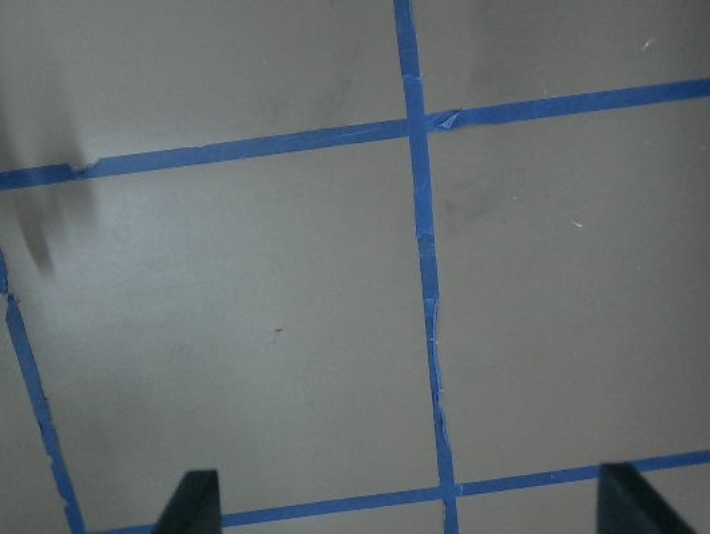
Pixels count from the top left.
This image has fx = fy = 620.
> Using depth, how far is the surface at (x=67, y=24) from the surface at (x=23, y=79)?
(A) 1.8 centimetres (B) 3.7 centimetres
(B) 3.7 centimetres
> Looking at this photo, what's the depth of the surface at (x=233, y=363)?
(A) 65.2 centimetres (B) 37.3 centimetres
(B) 37.3 centimetres
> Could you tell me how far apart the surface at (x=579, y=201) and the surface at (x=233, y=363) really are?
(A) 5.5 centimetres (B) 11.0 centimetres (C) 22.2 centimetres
(C) 22.2 centimetres
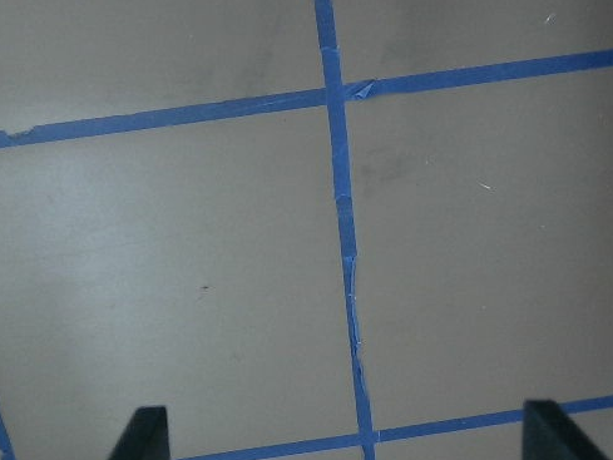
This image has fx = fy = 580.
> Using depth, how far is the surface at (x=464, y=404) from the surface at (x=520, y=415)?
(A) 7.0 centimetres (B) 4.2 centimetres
(B) 4.2 centimetres
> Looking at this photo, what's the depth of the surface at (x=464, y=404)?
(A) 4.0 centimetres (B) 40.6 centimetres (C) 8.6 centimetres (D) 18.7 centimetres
(B) 40.6 centimetres
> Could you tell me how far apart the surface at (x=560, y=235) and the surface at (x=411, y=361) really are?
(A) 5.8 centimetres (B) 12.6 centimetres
(B) 12.6 centimetres
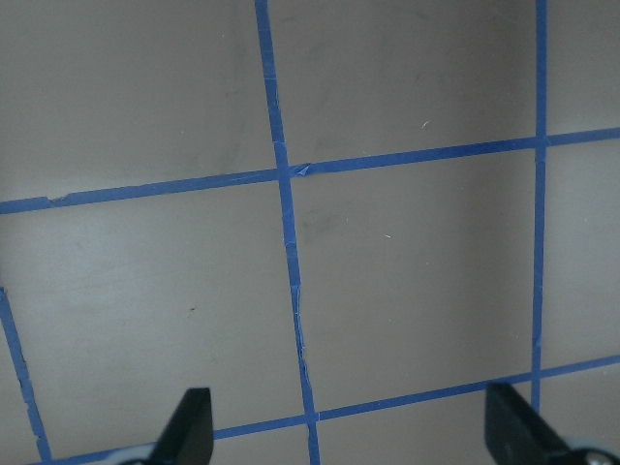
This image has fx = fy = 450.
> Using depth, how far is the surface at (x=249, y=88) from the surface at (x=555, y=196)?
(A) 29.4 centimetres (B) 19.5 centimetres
(A) 29.4 centimetres
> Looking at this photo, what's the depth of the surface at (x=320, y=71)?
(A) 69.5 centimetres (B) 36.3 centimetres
(B) 36.3 centimetres
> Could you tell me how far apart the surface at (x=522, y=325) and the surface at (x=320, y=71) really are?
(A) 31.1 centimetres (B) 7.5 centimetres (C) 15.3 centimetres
(A) 31.1 centimetres
